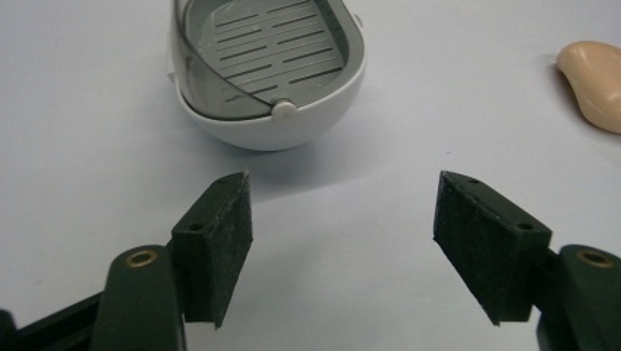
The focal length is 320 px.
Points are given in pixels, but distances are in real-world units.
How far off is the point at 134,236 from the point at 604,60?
31.6cm

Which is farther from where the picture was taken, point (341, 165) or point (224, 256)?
point (341, 165)

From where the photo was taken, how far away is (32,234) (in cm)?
13.4

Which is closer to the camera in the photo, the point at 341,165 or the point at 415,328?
the point at 415,328

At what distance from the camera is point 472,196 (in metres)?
0.083

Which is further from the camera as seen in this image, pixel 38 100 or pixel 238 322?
pixel 38 100

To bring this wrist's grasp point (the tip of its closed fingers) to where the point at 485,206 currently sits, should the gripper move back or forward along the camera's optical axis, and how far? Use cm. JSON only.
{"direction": "back", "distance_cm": 3.6}

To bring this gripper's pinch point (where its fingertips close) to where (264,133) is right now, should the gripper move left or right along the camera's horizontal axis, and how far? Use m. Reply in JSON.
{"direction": "left", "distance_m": 0.029}

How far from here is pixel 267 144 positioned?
14.5 centimetres

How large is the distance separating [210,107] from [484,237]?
117 mm

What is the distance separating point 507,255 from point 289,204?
10.2 cm

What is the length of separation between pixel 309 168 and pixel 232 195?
0.290 feet

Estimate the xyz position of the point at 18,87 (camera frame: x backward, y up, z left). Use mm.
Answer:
(-179, 50, 166)

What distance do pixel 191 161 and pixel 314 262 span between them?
0.081 m

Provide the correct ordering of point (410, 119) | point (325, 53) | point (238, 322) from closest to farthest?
point (238, 322) → point (325, 53) → point (410, 119)

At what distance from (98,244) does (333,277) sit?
0.331 feet

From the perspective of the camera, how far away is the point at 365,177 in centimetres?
17.1

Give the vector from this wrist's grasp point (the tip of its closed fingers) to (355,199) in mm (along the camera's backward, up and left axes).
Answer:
(-48, -5, -13)

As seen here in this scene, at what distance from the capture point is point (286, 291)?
13.2 centimetres

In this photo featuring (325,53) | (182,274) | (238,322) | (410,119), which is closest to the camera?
(182,274)

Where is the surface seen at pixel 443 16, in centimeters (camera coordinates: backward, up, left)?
(-28.2, 14.2, -11.8)

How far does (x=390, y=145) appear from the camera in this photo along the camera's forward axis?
7.33 inches

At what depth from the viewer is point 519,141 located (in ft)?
0.659

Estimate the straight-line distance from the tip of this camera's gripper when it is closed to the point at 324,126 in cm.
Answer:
4.3

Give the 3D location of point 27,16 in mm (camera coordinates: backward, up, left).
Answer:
(-215, 108, 192)

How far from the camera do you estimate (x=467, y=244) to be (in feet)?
0.275

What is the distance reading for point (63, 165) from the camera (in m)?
0.154
